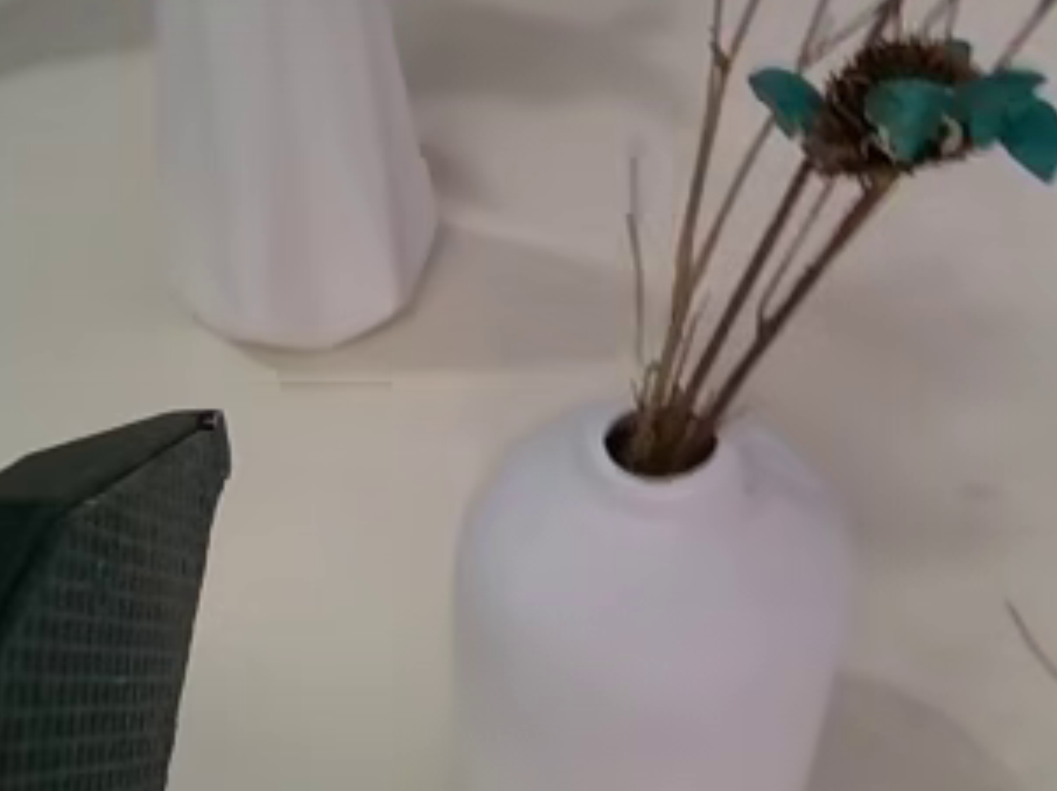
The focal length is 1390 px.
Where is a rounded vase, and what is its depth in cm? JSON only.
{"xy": [652, 659], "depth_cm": 23.3}
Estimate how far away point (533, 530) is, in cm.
23.5
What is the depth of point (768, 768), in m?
0.24
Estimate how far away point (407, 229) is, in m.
0.39
